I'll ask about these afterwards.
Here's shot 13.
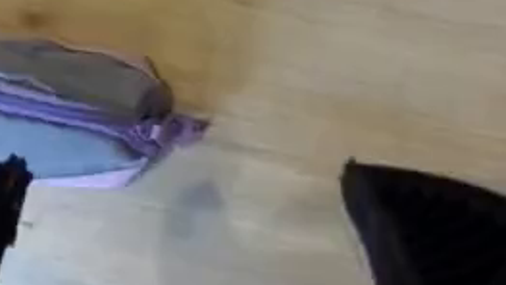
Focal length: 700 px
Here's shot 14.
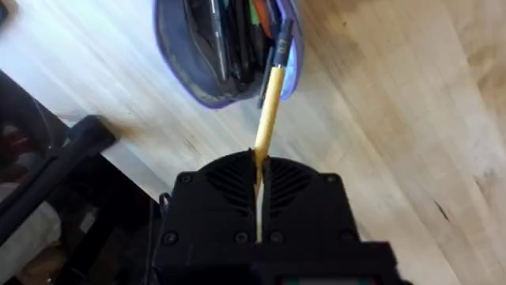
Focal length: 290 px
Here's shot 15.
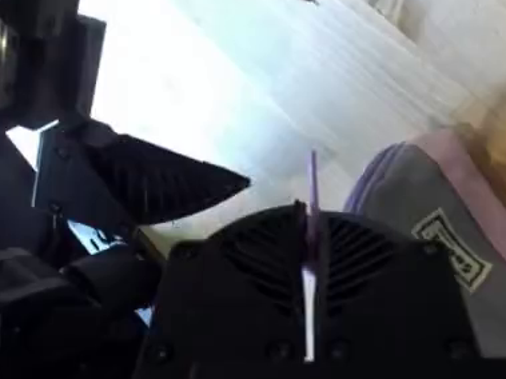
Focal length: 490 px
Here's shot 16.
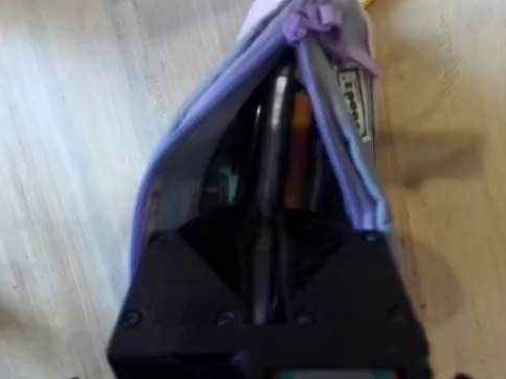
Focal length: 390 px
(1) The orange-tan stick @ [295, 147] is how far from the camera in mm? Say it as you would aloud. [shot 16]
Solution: One hundred eighty-two millimetres
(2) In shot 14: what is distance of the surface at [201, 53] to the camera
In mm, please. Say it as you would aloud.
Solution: Two hundred eighty-two millimetres
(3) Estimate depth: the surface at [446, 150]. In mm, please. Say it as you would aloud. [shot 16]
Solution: Two hundred thirty-three millimetres
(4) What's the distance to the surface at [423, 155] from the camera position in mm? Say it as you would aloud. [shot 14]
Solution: Three hundred ninety-three millimetres
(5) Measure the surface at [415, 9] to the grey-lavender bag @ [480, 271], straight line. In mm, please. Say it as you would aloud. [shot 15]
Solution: One hundred fifty millimetres
